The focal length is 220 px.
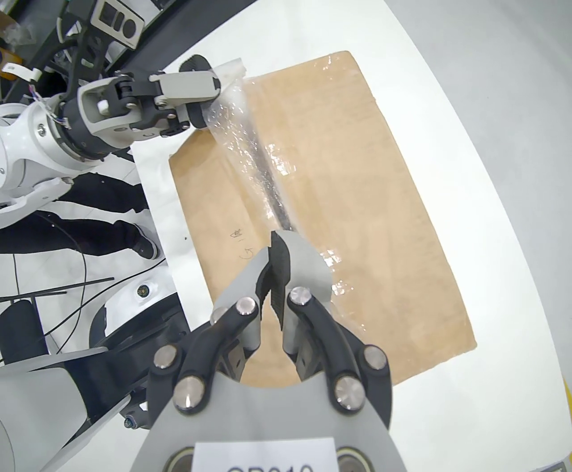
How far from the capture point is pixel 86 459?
1206 mm

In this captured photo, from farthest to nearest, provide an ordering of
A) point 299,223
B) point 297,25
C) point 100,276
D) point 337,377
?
1. point 100,276
2. point 297,25
3. point 299,223
4. point 337,377

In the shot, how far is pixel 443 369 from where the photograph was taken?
12.48 inches

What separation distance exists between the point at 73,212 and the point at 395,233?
174.6 cm

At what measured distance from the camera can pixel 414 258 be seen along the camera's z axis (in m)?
0.188

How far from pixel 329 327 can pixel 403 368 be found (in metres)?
0.173

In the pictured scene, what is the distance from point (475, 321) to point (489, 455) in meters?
0.217

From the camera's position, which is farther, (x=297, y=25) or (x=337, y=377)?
(x=297, y=25)

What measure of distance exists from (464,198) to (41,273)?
2.102m

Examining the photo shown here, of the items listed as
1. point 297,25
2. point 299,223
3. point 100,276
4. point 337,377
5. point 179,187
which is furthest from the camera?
point 100,276

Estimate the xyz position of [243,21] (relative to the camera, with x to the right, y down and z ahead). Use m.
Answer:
(-0.062, -0.453, 0.412)

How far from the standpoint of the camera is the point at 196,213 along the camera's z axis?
0.256 meters

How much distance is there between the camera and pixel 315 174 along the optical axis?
0.199 metres

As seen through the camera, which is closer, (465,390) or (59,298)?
(465,390)

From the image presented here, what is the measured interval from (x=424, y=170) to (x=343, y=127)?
0.215 m

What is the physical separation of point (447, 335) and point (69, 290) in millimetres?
1787

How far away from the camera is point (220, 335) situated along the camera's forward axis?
79 mm

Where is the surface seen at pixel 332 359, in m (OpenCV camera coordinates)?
(0.018, 0.037, 0.065)

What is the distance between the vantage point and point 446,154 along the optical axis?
31.9cm

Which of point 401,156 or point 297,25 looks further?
point 297,25

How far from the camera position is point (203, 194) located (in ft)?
0.813

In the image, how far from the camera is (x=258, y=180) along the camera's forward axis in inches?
8.23

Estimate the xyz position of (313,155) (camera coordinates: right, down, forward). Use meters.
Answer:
(0.036, -0.078, 0.201)
